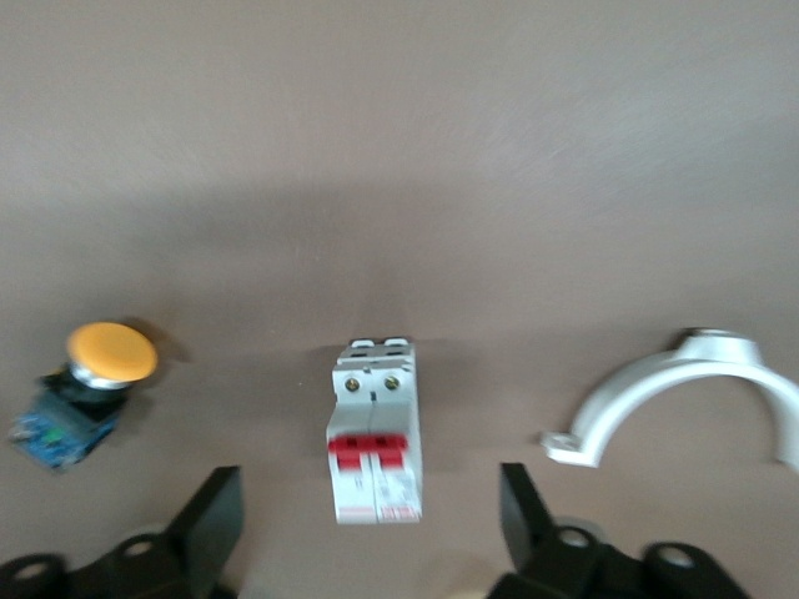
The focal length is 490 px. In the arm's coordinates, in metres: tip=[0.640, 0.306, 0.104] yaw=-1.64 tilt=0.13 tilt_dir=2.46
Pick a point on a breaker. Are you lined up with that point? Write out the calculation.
Breaker: at (372, 429)
Spot straight below the gripper: (383, 421)
Gap right in the picture: about -0.004 m
Gap up in the picture: about -0.003 m
Picture right, in the arm's axes = (cos(yaw), sin(yaw)) = (cos(-1.64), sin(-1.64)) = (-0.069, -0.998)
Picture up, in the arm's axes = (-sin(yaw), cos(yaw)) = (0.998, -0.069)
Move = gap right * picture right + gap up * picture up = -0.004 * (-0.069, -0.998) + (-0.003) * (0.998, -0.069) = (-0.003, 0.004) m
Goal = tip + move = (0.640, 0.306) + (-0.003, 0.004) = (0.637, 0.310) m
Distance to move = sqrt((-0.003)^2 + 0.004^2) = 0.005 m
Lined up (within 0.02 m)? 0.005 < 0.02, so yes
